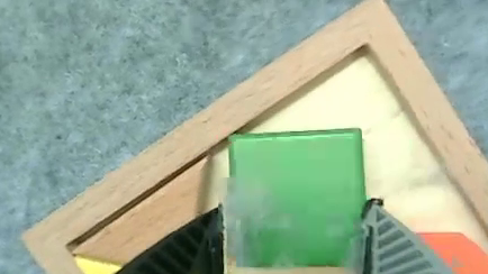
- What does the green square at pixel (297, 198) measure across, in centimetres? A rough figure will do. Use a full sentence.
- A grasp on the green square at pixel (297, 198) requires a jaw opening of about 3 centimetres.
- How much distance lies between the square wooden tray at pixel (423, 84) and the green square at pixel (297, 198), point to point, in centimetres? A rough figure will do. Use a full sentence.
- The actual distance between the square wooden tray at pixel (423, 84) and the green square at pixel (297, 198) is close to 5 centimetres.
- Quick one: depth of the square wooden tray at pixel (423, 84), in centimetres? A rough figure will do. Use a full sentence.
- Measured from the camera, the square wooden tray at pixel (423, 84) is 13 centimetres away.
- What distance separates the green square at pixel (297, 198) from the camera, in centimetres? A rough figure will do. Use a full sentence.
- Looking through the camera, the green square at pixel (297, 198) is about 12 centimetres away.
